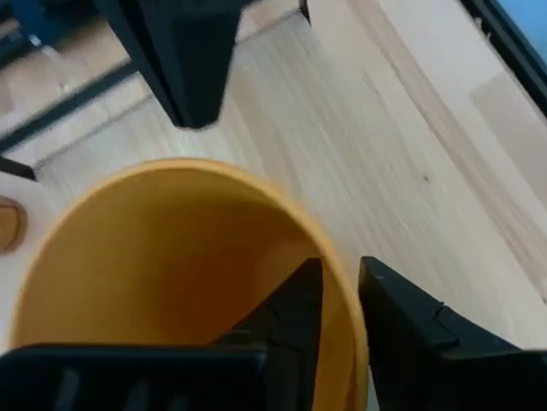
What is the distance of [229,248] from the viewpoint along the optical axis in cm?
14.7

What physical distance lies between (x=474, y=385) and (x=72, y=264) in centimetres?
10.2

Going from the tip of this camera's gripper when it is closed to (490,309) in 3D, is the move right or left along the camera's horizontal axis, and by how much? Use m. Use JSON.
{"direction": "right", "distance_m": 0.169}

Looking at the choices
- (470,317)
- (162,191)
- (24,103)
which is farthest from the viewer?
(24,103)

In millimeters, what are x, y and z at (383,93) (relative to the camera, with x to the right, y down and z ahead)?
(108, -110, 354)

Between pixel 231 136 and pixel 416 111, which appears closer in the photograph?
pixel 231 136

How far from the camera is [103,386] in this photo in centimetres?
3.7

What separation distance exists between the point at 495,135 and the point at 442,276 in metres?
0.141

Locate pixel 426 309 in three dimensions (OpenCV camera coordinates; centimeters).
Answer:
(3.0, 2.0, 6.9)

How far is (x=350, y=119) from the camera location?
0.210 metres

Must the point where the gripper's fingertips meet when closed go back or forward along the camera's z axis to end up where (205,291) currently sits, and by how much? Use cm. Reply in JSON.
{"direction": "forward", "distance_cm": 4.2}

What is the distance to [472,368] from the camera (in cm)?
4.6

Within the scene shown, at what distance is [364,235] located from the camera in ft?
0.656

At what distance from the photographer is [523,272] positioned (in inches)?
11.90

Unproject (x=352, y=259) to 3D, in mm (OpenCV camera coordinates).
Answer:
(44, 30, 199)

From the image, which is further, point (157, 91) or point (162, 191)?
point (157, 91)

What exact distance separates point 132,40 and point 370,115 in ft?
0.901

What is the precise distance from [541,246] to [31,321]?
36.1 centimetres

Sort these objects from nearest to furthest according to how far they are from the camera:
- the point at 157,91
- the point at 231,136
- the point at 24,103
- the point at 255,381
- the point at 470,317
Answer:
the point at 255,381, the point at 157,91, the point at 231,136, the point at 470,317, the point at 24,103

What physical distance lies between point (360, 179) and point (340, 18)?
9.81 inches

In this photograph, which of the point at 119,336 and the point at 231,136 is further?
the point at 231,136

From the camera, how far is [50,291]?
102 millimetres

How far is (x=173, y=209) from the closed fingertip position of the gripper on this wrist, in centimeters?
5.5

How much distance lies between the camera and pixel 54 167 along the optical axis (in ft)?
0.816

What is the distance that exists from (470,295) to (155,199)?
0.977 ft

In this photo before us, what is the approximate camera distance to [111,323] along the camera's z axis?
119mm

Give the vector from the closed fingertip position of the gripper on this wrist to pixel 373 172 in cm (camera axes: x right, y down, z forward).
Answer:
(3.6, -3.8, 9.5)
